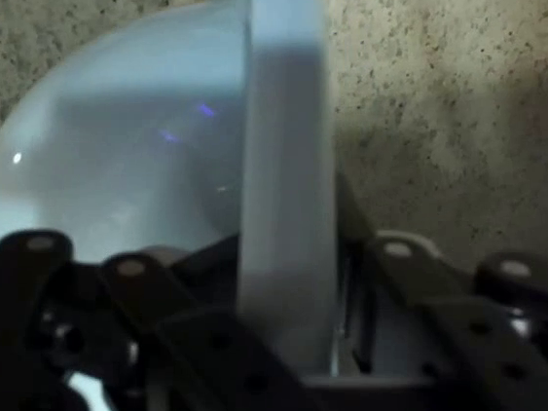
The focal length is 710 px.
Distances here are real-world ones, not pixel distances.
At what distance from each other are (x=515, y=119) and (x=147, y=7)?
0.268 meters

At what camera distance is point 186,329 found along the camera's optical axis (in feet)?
0.323

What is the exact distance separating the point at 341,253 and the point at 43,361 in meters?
0.065

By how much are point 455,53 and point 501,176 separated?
0.319 ft

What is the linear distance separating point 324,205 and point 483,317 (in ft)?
0.116

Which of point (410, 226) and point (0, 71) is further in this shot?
point (410, 226)

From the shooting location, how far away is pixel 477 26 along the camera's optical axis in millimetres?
424

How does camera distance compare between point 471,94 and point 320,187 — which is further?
point 471,94

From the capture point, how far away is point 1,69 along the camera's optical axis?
0.264 metres

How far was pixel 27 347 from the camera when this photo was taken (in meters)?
0.097

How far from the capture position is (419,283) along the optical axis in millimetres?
123

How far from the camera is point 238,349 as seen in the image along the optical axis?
0.095m

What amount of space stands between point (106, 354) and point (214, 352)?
0.054 ft

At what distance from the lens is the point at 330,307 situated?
0.106 metres

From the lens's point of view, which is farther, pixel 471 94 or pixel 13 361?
pixel 471 94

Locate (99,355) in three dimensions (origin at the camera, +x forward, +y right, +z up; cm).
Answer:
(9.9, -2.4, -2.1)

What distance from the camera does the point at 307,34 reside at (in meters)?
0.134

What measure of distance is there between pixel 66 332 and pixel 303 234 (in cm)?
5.1

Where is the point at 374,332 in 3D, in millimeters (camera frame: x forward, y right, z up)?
(130, 17, -22)

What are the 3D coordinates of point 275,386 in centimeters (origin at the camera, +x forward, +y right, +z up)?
(8.9, 0.0, -2.2)

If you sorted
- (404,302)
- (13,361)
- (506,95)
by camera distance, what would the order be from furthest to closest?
(506,95) → (404,302) → (13,361)

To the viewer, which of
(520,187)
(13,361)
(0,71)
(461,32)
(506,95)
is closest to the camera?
(13,361)

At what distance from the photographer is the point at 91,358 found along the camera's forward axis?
9.8 cm
